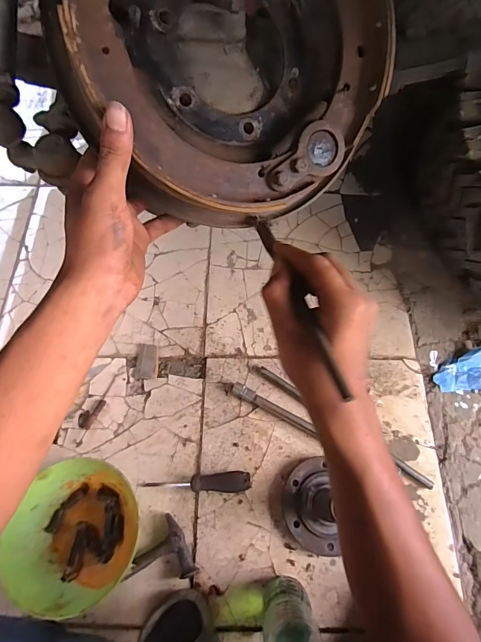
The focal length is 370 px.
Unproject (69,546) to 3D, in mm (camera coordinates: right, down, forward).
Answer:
(-255, 336, 564)

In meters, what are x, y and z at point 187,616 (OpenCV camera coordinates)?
(-0.071, 0.400, 0.513)

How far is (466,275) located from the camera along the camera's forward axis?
68.7 cm

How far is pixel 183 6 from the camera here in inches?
11.05

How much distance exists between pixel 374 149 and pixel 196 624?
964 millimetres

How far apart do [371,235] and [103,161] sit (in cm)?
67.0

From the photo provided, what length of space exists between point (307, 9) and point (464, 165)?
0.472 metres

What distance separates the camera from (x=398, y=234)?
791 millimetres

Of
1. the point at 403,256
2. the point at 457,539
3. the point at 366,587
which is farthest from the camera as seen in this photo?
the point at 403,256

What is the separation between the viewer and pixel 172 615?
0.515 m

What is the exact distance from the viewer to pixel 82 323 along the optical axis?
260 millimetres

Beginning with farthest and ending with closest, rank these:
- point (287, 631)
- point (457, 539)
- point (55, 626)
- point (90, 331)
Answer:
point (457, 539), point (55, 626), point (287, 631), point (90, 331)

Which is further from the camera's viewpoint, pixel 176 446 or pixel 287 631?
pixel 176 446

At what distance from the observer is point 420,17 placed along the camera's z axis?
840mm

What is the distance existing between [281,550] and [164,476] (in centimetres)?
21.0

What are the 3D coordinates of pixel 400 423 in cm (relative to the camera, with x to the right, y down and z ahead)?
(27.4, 17.4, 63.2)

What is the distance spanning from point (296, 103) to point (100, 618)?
69.2cm

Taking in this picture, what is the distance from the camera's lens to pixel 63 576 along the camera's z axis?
1.770 ft

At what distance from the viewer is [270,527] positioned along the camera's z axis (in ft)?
1.890

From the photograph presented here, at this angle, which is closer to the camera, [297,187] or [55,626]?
[297,187]

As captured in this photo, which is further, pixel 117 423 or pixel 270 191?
pixel 117 423

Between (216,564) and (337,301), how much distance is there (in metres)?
0.492

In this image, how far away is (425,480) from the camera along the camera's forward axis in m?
0.587
